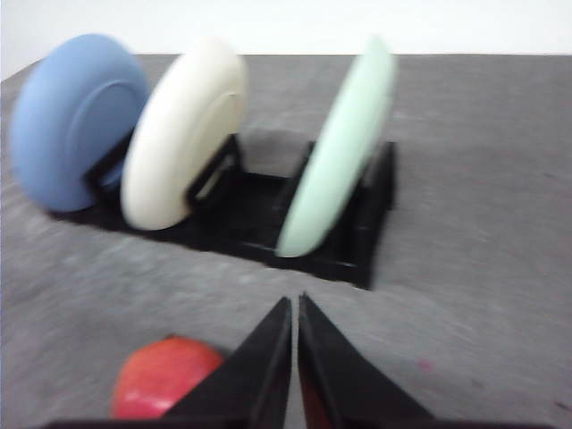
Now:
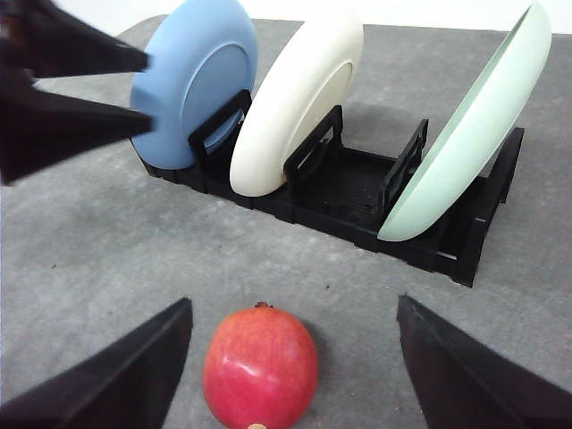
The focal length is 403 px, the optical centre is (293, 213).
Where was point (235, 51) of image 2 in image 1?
[121, 89]
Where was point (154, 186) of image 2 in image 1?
[54, 230]
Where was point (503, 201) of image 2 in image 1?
[390, 208]
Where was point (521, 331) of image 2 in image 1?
[413, 323]
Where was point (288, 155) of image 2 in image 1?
[183, 184]
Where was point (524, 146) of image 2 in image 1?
[402, 157]
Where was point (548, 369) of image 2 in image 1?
[438, 354]
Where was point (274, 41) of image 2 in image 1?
hidden
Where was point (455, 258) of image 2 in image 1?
[353, 265]
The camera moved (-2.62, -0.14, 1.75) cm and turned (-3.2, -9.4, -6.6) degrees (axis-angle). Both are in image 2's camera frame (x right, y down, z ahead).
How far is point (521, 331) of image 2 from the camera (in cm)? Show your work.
Same point in image 1: (413, 323)
Lens distortion: small
Without the rotation = (413, 323) rotated by (3.2, 9.4, 6.6) degrees = (474, 323)
Disparity in x = 474 - 521 = -47 px
Pixels from centre = 474 - 293 = 181 px
Depth = (focal length * move right - pixels from centre * move ahead) / disparity = (403 * (-2.62) - 181 * 1.75) / (-47) = (-1055.86 - 316.75) / (-47) = -1372.61 / (-47) = 29.2 cm
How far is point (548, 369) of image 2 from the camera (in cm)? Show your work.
Same point in image 1: (438, 354)
Lens distortion: small
Without the rotation = (438, 354) rotated by (3.2, 9.4, 6.6) degrees = (497, 359)
Disparity in x = 497 - 548 = -51 px
Pixels from centre = 497 - 293 = 204 px
Depth = (focal length * move right - pixels from centre * move ahead) / disparity = (403 * (-2.62) - 204 * 1.75) / (-51) = (-1055.86 - 357) / (-51) = -1412.86 / (-51) = 27.7 cm
